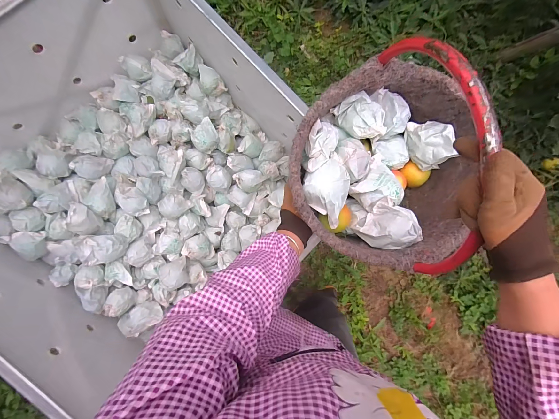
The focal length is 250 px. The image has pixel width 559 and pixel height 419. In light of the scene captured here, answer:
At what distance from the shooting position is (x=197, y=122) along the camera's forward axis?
3.272 feet

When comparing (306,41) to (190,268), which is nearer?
(190,268)

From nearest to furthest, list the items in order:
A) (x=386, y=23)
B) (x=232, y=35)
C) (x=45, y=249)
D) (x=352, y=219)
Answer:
(x=352, y=219), (x=232, y=35), (x=45, y=249), (x=386, y=23)

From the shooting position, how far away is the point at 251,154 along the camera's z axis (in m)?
1.052

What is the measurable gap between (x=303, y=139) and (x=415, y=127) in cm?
28.7

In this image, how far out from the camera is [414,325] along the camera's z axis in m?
1.430

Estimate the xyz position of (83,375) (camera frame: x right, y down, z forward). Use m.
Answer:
(-0.609, 0.516, 0.775)

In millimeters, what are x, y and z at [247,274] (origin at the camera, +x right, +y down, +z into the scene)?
(-48, 99, 375)

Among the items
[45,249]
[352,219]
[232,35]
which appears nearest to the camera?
[352,219]

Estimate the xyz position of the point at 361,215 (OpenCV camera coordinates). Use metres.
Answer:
(0.180, 0.014, 0.545)

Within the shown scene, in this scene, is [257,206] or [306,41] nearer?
[257,206]

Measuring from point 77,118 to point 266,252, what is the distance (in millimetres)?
1022

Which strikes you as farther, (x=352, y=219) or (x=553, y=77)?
(x=553, y=77)

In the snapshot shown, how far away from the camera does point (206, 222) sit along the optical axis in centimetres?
108.1

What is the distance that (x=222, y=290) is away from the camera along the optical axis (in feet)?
1.094

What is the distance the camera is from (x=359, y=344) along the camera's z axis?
137.7 centimetres

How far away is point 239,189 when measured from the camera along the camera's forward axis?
104.7cm

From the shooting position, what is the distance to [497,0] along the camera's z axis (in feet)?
4.860

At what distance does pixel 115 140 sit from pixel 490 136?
3.634 feet

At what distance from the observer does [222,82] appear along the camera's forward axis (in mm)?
1012

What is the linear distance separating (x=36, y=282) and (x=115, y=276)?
22.8cm

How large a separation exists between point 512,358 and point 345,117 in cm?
45.6

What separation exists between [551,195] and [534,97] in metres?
0.602
